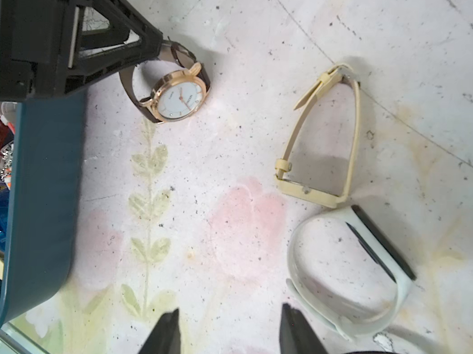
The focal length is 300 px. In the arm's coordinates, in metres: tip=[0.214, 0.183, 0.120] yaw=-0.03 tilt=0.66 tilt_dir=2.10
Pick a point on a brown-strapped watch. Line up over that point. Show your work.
Brown-strapped watch: at (178, 93)
Going straight down, the gripper lands at: (290, 256)
Error right in the image: about -0.067 m
Error up in the image: about 0.097 m
Image right, in the arm's axes = (cos(yaw), sin(yaw)) = (cos(-0.03), sin(-0.03)) = (1.000, -0.030)
Image up, in the arm's axes = (-sin(yaw), cos(yaw)) = (0.030, 1.000)
Move = error right * image right + error up * image up = -0.067 * (1.000, -0.030) + 0.097 * (0.030, 1.000) = (-0.064, 0.099) m
Goal = tip + move = (0.214, 0.183) + (-0.064, 0.099) = (0.150, 0.282) m
Distance to move = sqrt((-0.064)^2 + 0.099^2) = 0.118 m
Lined up already (within 0.02 m)? 0.118 >= 0.02, so no
